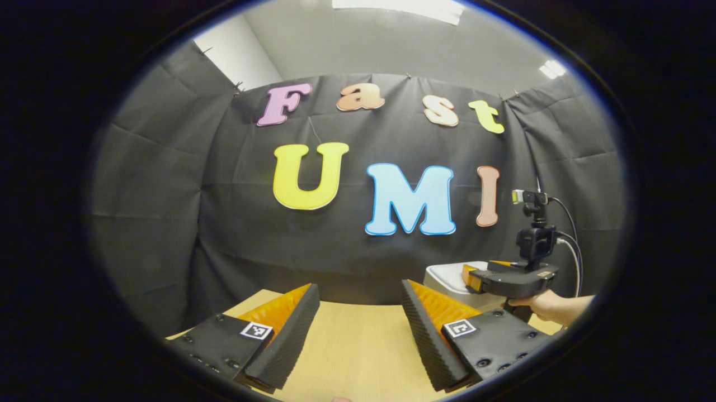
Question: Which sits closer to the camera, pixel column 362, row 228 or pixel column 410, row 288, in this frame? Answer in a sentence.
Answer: In this photo, of pixel column 362, row 228 and pixel column 410, row 288, the one closer to the camera is pixel column 410, row 288.

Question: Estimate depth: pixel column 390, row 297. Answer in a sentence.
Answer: The distance between the lens and pixel column 390, row 297 is 734 mm.

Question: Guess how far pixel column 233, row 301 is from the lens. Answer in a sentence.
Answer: Pixel column 233, row 301 is at a depth of 724 mm.

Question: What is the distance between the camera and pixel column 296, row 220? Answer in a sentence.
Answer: Seen from the camera, pixel column 296, row 220 lies at a depth of 771 mm.

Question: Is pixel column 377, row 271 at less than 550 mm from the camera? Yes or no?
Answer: No

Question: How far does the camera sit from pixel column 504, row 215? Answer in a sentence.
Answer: Looking through the camera, pixel column 504, row 215 is about 756 mm away.

